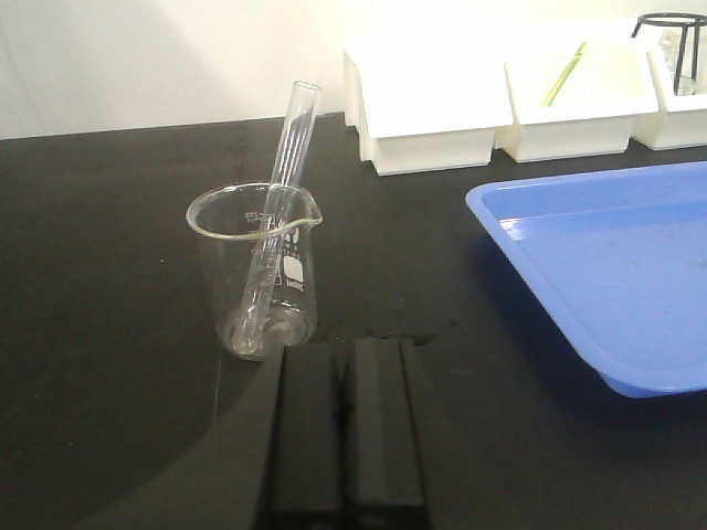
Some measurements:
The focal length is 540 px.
Tell me how far it is between the spot at <117, 96> and the spot at <467, 219>. (in inches) Number only. 21.8
Please report the distance between the lens and the spot at <388, 223>. (in inches) Number only. 20.1
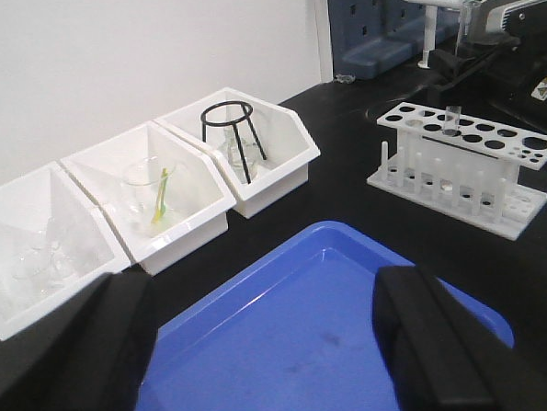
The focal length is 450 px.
Tell me how far it is between the spot at <361, 57> and the spot at <53, 35>. (in inches) Number only. 24.6
Please report the distance between the lens and the spot at <461, 182>. (in inches) Number only. 23.4
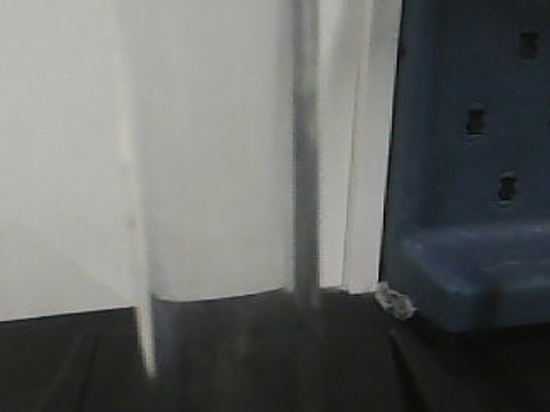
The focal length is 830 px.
Tell me how far it is between the spot at <261, 348> and the spot at <416, 283>. (in inches) Number only. 21.1
Please report the distance between the lens and the spot at <227, 32>. (in inches) Number only. 3.3
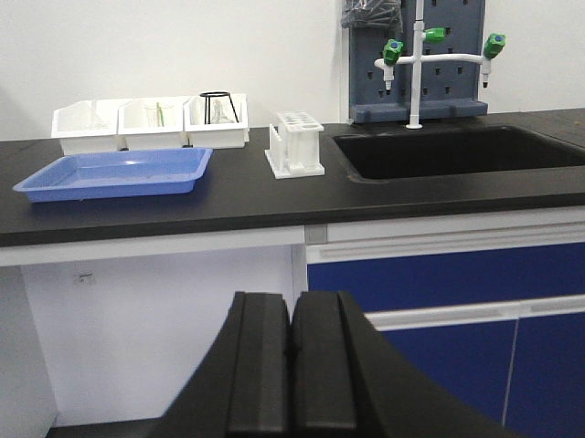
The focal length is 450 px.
Tell me how far it is between the spot at <11, 42> and the spot at <426, 30>. (in inches) Number only. 46.7
Please report the distance between the lens and the spot at <426, 30>. (in inches) Number only. 52.3
